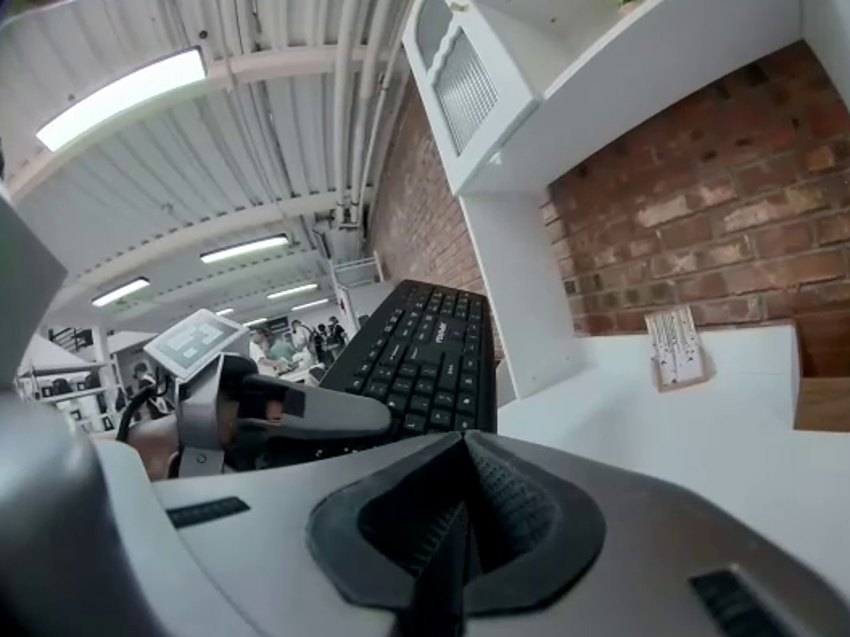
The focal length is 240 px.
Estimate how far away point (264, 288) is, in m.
3.607
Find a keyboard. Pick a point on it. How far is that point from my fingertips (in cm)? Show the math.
Where the fingertips would meet: pixel (448, 426), depth ≈ 10.7 cm
Keyboard: pixel (420, 356), depth ≈ 23.8 cm
Forward = object depth − fingertip depth = 23.8 − 10.7 = 13.1 cm
Right of the fingertips ≈ -3.5 cm
Down from the fingertips ≈ -0.9 cm
Distance = √(forward² + right² + down²) = √(13.1² + (-3.5)² + (-0.9)²) = 13.6 cm
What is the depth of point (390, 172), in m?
1.977
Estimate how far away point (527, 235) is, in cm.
60.4
